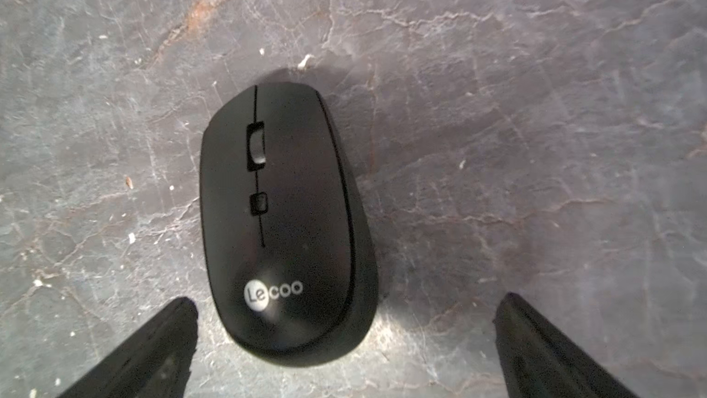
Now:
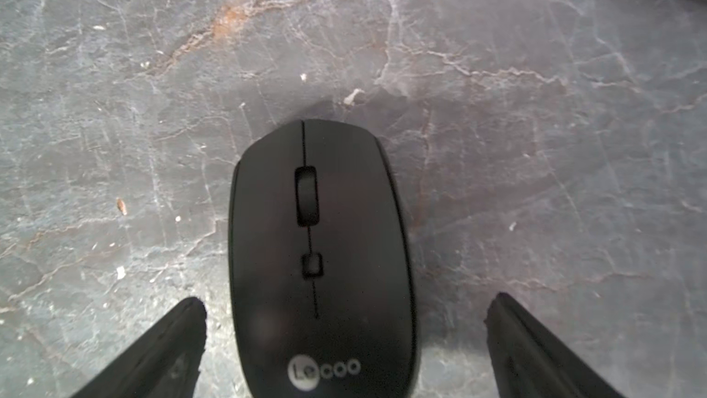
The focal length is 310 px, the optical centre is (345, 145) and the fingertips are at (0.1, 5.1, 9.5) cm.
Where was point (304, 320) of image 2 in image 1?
[253, 249]
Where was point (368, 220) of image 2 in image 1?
[305, 160]
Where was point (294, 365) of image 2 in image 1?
[248, 290]
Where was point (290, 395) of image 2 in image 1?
[244, 314]
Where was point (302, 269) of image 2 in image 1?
[251, 207]
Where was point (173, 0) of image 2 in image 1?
[155, 4]
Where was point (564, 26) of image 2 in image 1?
out of view
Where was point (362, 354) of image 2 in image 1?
[304, 276]
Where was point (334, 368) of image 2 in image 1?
[280, 290]
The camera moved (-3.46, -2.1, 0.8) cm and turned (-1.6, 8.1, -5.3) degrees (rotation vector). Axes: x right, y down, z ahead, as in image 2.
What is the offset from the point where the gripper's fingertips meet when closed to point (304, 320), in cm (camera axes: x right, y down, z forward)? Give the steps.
Same point in image 1: (253, 249)
Lens distortion: small
Corrected for the turn = (253, 249) rotated by (1.6, -8.1, 5.3) degrees = (194, 234)
Shift in x = 194 - 304 = -110 px
Pixels from centre = 194 - 345 = -151 px
Depth = (focal length · move right - pixels from centre · move ahead) / shift = (310 · (-3.46) - (-151) · 0.8) / (-110) = (-1072.6 - (-120.8)) / (-110) = -951.8 / (-110) = 8.7 cm
Right of the camera ≈ -1.1 cm
Down from the camera ≈ 4.5 cm
From the fingertips = (right, down, depth) - fingertips = (-1.1, 4.5, 8.7) - (0.1, 5.1, 9.5) = (-1.2, -0.6, -0.8) cm
If I closed now, would that point be between the fingertips? yes
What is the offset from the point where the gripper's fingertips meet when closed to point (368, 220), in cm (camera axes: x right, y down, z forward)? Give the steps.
Same point in image 1: (305, 160)
Lens distortion: small
Corrected for the turn = (305, 160) rotated by (1.6, -8.1, 5.3) degrees = (259, 146)
Shift in x = 259 - 368 = -109 px
Pixels from centre = 259 - 345 = -86 px
Depth = (focal length · move right - pixels from centre · move ahead) / shift = (310 · (-3.46) - (-86) · 0.8) / (-109) = (-1072.6 - (-68.8)) / (-109) = -1003.8 / (-109) = 9.2 cm
Right of the camera = (x - centre x) · depth / focal length = (368 - 345) · 9.2 / 310 = 0.7 cm
Down from the camera = (y - centre y) · depth / focal length = (220 - 145) · 9.2 / 310 = 2.2 cm
From the fingertips = (right, down, depth) - fingertips = (0.7, 2.2, 9.2) - (0.1, 5.1, 9.5) = (0.6, -2.9, -0.3) cm
If I closed now, would that point be between the fingertips? no
